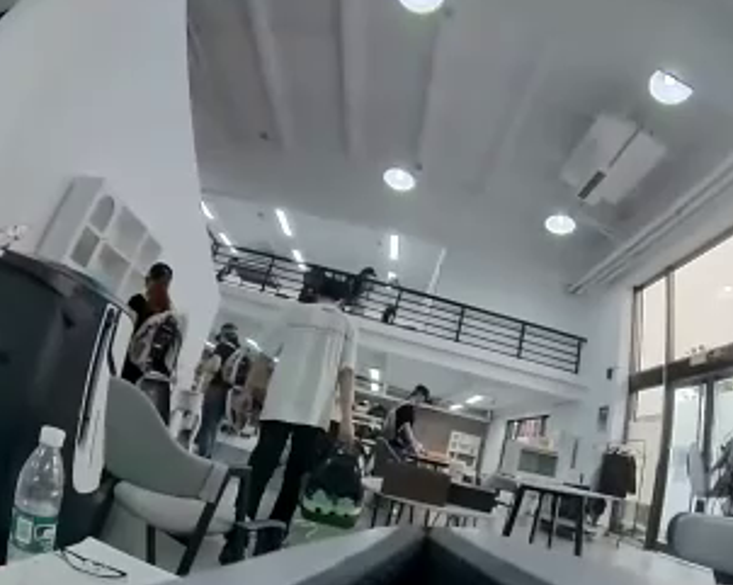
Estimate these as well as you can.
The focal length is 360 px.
What's the distance to pixel (268, 139) from the camera position?
a: 20.9ft b: 32.9ft
a: 20.9ft

farther from camera: pixel (345, 243) or pixel (122, 81)?
a: pixel (122, 81) b: pixel (345, 243)
b: pixel (345, 243)

Compute the norm of the vector from pixel (122, 81) to pixel (474, 108).
a: 3.0ft b: 14.4ft c: 6.5ft
b: 14.4ft

